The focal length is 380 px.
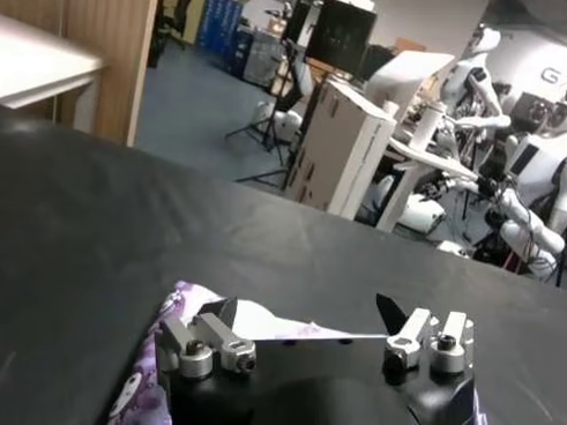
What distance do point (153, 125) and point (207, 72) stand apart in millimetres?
2994

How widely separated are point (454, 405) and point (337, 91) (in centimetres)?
161.3

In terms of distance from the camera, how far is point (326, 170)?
1.528 m

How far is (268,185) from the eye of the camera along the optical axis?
2.786 meters

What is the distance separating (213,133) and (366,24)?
1.784 metres

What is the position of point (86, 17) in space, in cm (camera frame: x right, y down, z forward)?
(-59.1, -58.2, 114.4)

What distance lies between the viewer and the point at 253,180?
2728 mm

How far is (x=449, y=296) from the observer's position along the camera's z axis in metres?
0.534

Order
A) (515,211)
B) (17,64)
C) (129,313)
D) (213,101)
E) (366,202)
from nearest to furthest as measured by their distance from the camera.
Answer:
(129,313), (17,64), (515,211), (366,202), (213,101)

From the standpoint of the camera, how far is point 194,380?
0.480 feet

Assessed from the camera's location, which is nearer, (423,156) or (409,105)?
(423,156)

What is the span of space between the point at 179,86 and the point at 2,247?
4.422 m

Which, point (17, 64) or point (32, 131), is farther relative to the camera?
point (17, 64)

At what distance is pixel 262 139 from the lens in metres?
3.704

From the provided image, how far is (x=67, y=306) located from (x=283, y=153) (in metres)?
3.423

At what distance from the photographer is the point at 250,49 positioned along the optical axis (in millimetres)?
6095

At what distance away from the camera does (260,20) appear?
19.896 feet

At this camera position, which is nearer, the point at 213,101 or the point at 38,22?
the point at 38,22

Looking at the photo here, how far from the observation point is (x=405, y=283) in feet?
1.695

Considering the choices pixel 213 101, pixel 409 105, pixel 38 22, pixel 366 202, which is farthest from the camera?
pixel 213 101

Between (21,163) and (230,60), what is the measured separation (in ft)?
21.255

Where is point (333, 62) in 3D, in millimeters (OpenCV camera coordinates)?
(280, -841, 2127)

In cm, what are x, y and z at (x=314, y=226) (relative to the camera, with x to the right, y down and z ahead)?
(4.7, 2.2, 56.8)
